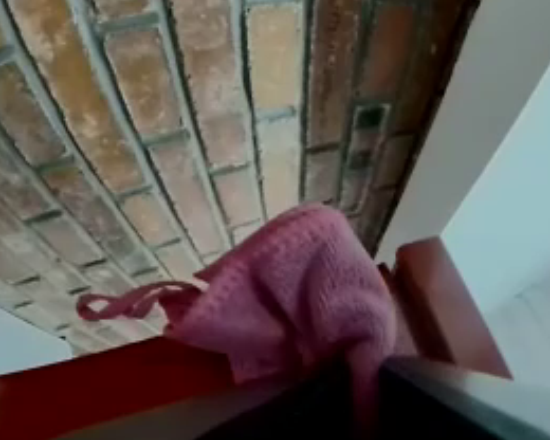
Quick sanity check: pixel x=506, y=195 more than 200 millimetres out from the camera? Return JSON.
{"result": true}
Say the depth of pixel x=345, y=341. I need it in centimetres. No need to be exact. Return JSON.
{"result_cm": 10}
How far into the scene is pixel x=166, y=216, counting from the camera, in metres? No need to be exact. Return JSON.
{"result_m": 0.43}
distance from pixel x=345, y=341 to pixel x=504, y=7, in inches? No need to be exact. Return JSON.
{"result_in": 11}
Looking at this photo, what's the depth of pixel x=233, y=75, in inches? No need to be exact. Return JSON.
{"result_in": 11}
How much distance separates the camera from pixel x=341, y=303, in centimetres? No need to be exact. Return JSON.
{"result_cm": 10}
